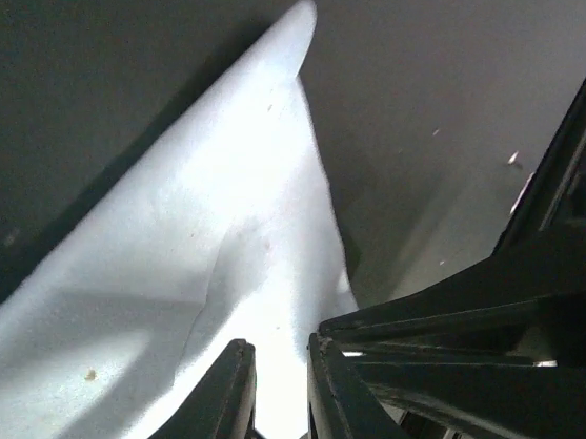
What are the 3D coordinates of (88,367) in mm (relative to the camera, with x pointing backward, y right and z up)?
(-87, -44, -32)

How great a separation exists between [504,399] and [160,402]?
81 millimetres

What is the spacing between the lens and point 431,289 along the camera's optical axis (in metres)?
0.117

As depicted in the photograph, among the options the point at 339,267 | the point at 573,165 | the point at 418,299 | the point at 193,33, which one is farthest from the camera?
the point at 573,165

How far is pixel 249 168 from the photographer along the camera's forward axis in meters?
0.113

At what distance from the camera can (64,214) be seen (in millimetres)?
82

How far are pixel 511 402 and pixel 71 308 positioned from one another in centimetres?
9.8

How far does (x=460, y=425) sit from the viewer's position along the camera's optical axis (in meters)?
0.125

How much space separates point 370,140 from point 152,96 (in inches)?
3.30

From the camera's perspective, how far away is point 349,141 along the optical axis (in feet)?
0.468

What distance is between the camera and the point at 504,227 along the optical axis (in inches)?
9.86

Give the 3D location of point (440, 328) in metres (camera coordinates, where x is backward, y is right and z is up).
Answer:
(-0.120, 0.042, -0.031)

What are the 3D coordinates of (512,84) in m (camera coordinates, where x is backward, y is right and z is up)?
(-0.243, 0.129, 0.079)

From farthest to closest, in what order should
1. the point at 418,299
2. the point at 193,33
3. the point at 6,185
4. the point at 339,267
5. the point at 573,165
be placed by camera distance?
the point at 573,165 → the point at 339,267 → the point at 418,299 → the point at 193,33 → the point at 6,185

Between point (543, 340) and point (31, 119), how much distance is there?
145 mm

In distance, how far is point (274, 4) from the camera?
115 mm

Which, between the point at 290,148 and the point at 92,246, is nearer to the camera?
the point at 92,246

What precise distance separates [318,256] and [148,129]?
6.7 cm

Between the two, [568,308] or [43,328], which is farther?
[568,308]

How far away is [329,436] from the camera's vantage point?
2.71 inches

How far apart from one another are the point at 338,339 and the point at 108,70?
0.333 feet

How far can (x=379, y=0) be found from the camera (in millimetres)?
148

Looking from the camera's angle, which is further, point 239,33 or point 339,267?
point 339,267
